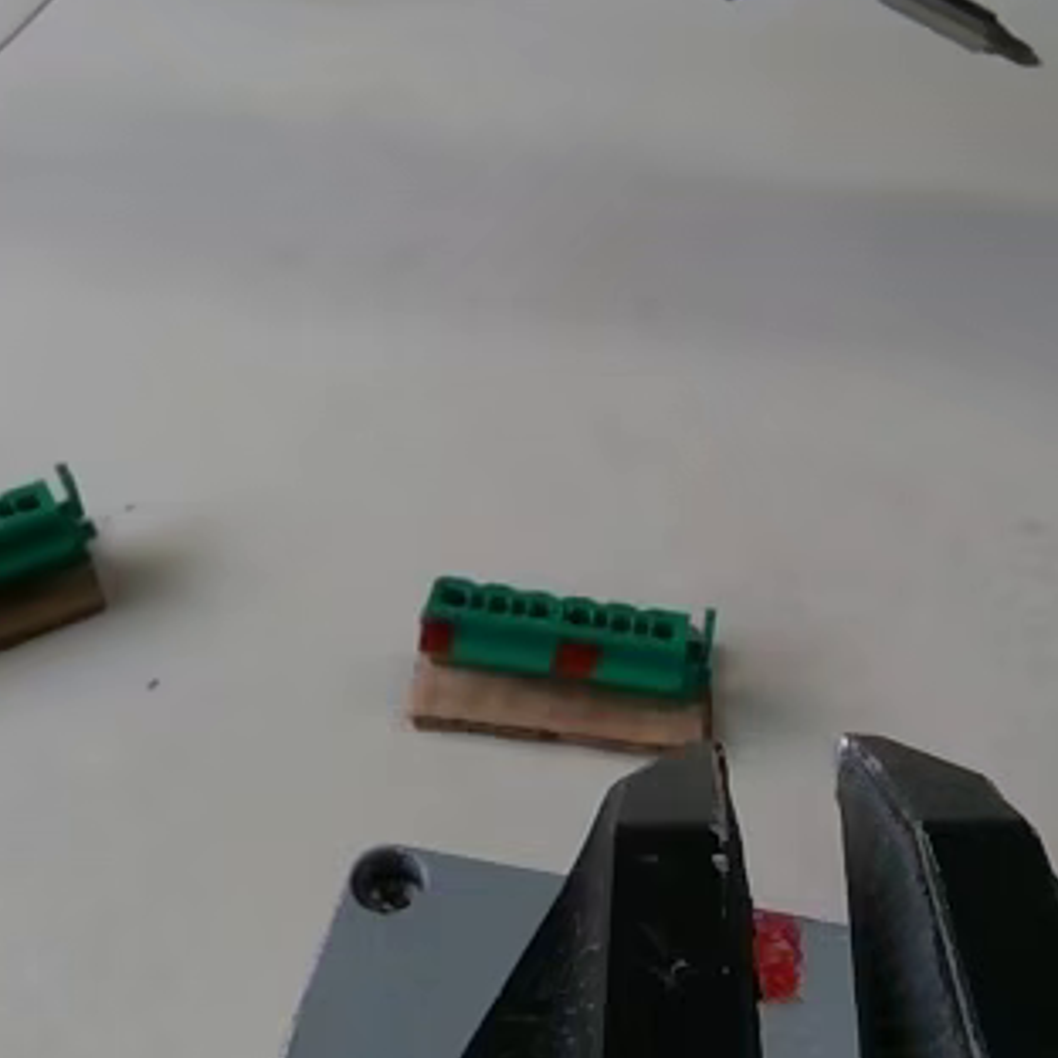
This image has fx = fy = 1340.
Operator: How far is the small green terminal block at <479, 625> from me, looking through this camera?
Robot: 22.0 cm
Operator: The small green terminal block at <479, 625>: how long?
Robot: 4.8 cm
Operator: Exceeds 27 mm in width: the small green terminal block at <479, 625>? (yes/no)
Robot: no
